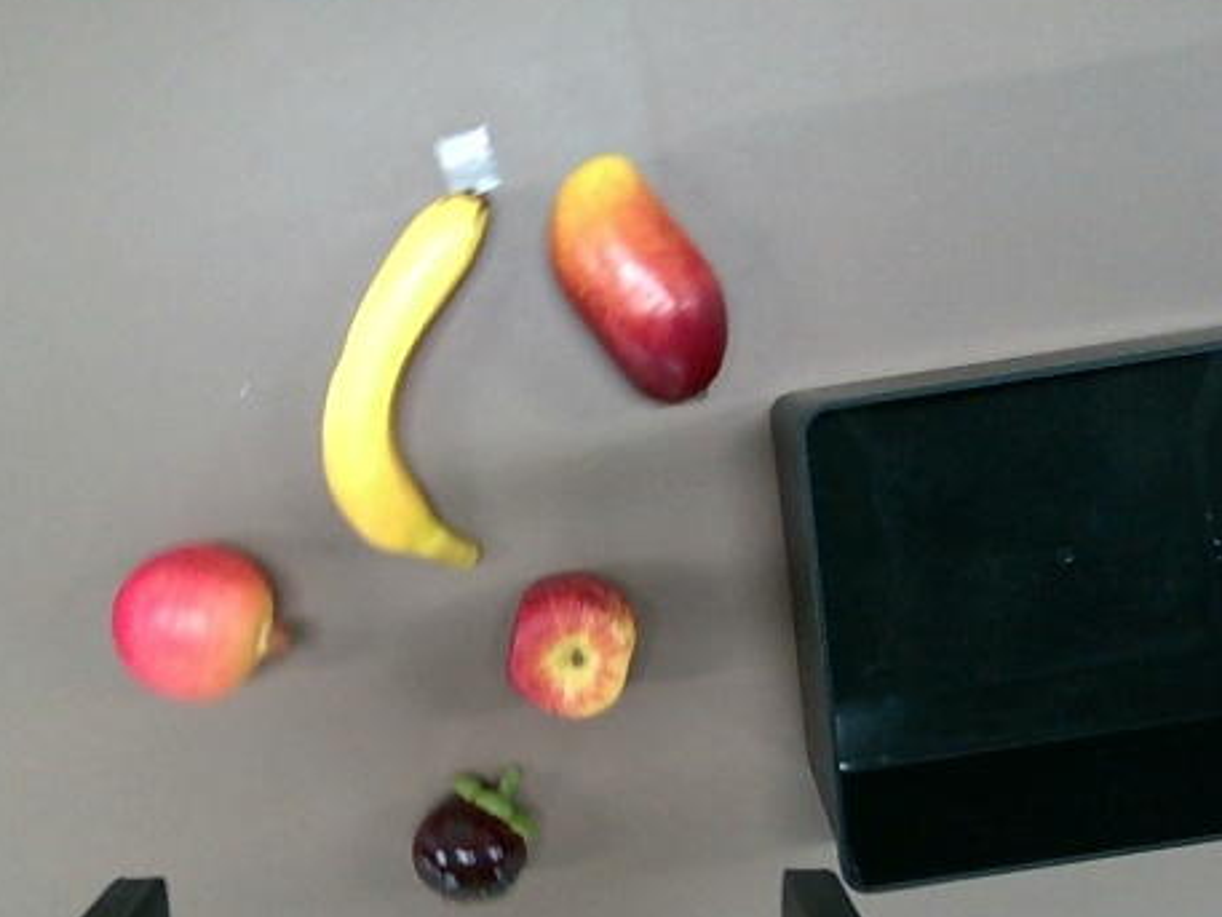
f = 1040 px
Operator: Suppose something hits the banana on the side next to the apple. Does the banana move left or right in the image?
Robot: left
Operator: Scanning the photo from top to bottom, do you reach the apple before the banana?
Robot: no
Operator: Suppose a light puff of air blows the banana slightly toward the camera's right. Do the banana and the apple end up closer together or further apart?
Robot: closer together
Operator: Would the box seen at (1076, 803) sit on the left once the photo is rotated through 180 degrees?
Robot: yes
